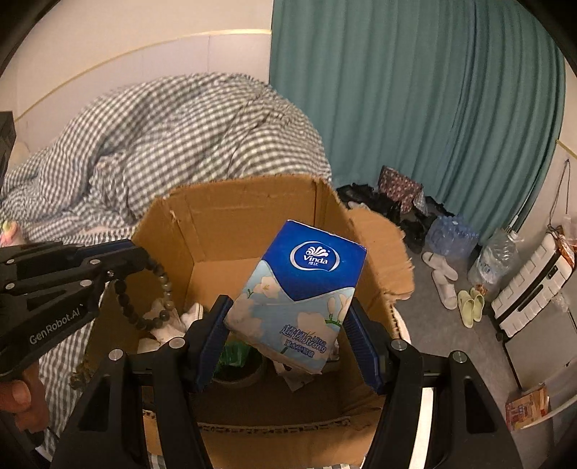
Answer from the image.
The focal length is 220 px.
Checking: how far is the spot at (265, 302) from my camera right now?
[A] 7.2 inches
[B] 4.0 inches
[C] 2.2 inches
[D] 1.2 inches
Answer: B
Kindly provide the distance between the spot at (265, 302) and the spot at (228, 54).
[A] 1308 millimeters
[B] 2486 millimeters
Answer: A
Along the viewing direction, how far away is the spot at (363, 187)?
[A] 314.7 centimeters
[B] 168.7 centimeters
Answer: B
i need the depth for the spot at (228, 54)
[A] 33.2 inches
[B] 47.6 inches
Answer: A
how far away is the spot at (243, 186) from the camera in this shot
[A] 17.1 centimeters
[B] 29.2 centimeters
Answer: B
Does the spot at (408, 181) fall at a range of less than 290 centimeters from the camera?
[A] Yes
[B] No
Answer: A
